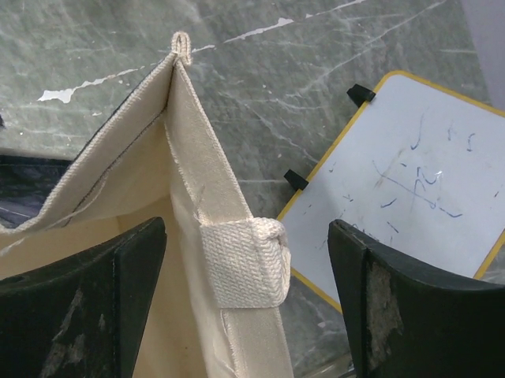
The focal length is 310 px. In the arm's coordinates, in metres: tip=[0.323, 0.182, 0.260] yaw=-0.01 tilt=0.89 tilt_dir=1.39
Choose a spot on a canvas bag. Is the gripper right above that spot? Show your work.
Canvas bag: pixel (153, 137)
Where the gripper would land: (252, 221)
Offset right in the picture ≈ -0.044 m
Offset up in the picture ≈ 0.038 m
Picture right, in the arm's axes = (cos(yaw), sin(yaw)) = (cos(-0.01), sin(-0.01)) = (1.000, -0.010)
Picture up, in the arm's axes = (-sin(yaw), cos(yaw)) = (0.010, 1.000)
Move = offset right × picture right + offset up × picture up = -0.044 × (1.000, -0.010) + 0.038 × (0.010, 1.000) = (-0.044, 0.038) m
New position = tip + move = (0.323, 0.182) + (-0.044, 0.038) = (0.279, 0.220) m
Distance to move = √((-0.044)² + 0.038²) = 0.058 m
Lined up (within 0.02 m)? 0.058 ≥ 0.02, so no
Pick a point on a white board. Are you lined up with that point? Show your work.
White board: pixel (413, 175)
Where the gripper would land: (252, 221)
Offset right in the picture ≈ 0.226 m
Offset up in the picture ≈ 0.029 m
Picture right, in the arm's axes = (cos(yaw), sin(yaw)) = (cos(-0.01), sin(-0.01)) = (1.000, -0.010)
Picture up, in the arm's axes = (-sin(yaw), cos(yaw)) = (0.010, 1.000)
Move = offset right × picture right + offset up × picture up = 0.226 × (1.000, -0.010) + 0.029 × (0.010, 1.000) = (0.226, 0.027) m
New position = tip + move = (0.323, 0.182) + (0.226, 0.027) = (0.549, 0.209) m
Distance to move = √(0.226² + 0.027²) = 0.228 m
Lined up (within 0.02 m)? 0.228 ≥ 0.02, so no
